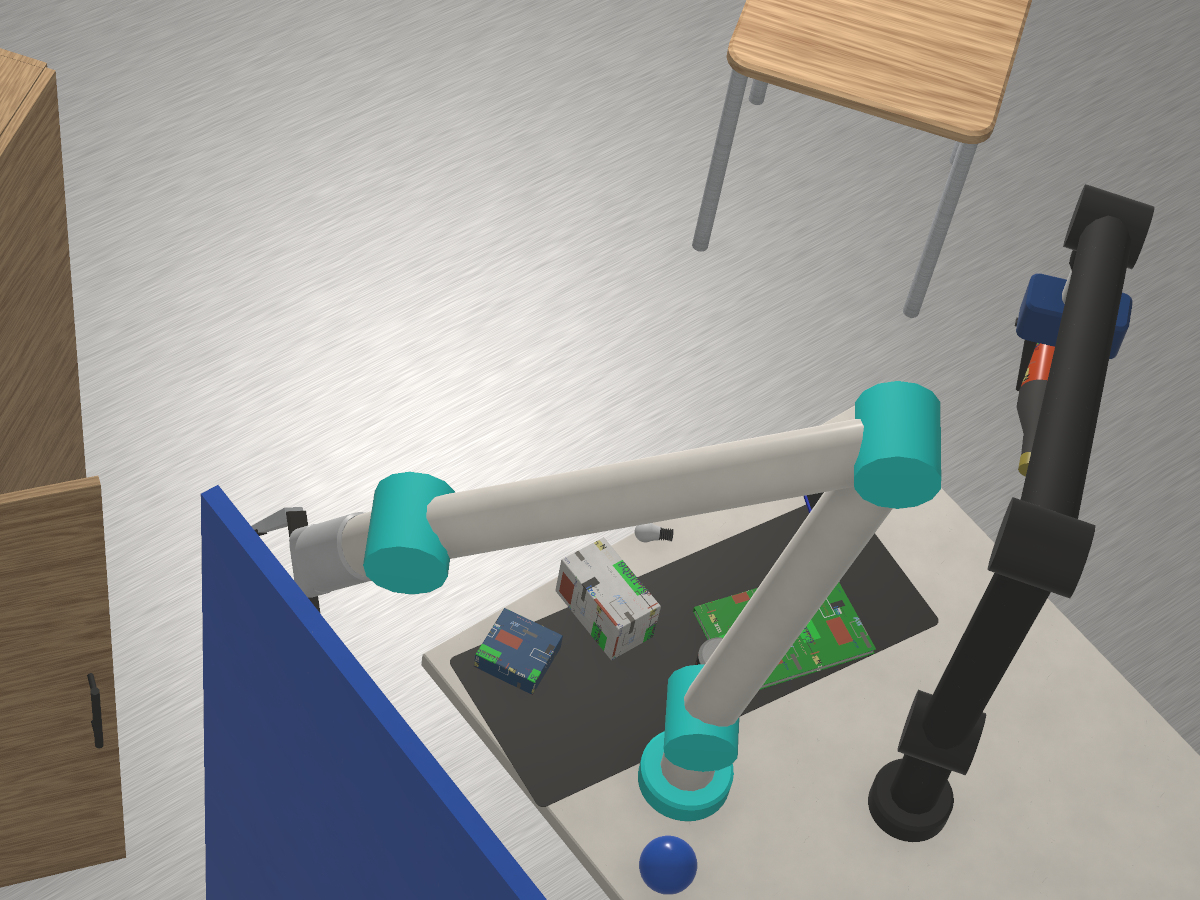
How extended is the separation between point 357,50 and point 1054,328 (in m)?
1.940

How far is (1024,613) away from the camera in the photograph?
7.982 ft

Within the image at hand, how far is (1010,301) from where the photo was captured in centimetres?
433.9

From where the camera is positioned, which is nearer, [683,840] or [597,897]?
[683,840]

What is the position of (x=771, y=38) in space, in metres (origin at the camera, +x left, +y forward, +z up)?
(-0.273, 3.991, 0.656)

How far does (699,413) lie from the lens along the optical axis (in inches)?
161.84

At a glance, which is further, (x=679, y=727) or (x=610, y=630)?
(x=610, y=630)

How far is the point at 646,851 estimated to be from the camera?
2841 millimetres

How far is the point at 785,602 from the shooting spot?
2590 mm

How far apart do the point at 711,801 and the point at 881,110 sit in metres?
1.430

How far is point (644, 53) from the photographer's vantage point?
4591 mm

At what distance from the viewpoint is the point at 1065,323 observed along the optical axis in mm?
2623

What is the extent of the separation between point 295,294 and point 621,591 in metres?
1.324

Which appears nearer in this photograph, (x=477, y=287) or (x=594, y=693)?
(x=594, y=693)

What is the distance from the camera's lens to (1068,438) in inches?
96.39

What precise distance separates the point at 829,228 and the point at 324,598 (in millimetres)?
1177

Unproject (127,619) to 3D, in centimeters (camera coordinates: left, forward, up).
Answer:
(70.7, 374.8, -25.4)
